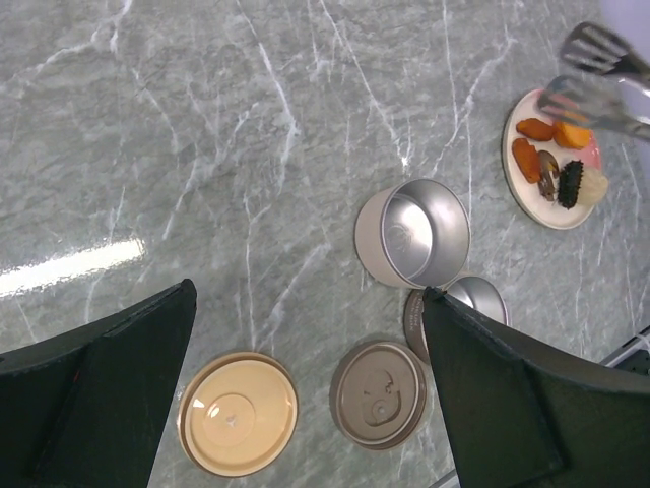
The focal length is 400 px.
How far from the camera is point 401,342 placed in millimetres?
464

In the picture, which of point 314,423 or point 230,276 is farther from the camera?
point 314,423

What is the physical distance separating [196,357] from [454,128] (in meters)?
0.417

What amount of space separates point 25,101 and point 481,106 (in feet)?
1.706

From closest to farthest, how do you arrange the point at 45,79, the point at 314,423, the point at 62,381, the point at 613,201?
the point at 62,381, the point at 45,79, the point at 314,423, the point at 613,201

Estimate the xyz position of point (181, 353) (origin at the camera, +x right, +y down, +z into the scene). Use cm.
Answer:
(-4.9, 3.7, 13.7)

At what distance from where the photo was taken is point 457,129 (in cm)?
52.4

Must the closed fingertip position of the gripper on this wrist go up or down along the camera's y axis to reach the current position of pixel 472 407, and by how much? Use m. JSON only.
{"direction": "down", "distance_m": 0.022}

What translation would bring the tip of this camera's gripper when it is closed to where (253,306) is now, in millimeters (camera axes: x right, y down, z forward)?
(-64, 42, 246)

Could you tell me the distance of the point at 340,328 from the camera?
1.420 feet

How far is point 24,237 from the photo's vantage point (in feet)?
1.055

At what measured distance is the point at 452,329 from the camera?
0.114 m

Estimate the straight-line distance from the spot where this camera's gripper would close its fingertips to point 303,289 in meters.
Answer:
0.271

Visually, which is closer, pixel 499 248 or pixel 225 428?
pixel 225 428

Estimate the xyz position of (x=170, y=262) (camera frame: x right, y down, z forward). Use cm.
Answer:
(-14.2, 1.5, 36.6)

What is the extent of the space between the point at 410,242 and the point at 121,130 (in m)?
0.322

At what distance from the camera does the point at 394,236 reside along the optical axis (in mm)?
460

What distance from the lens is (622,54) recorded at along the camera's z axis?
1.059 ft

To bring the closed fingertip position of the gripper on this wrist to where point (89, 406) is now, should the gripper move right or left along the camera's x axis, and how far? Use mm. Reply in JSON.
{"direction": "left", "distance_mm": 44}

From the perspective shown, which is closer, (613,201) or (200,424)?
(200,424)

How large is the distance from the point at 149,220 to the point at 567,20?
2.329 feet

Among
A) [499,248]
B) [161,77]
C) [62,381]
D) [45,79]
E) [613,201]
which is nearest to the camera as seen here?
[62,381]

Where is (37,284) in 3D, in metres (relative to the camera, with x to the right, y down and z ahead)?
(-0.235, 0.031, 0.323)

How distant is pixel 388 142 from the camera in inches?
18.76

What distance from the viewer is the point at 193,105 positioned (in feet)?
1.262

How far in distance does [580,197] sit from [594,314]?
0.186m

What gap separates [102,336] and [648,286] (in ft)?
2.792
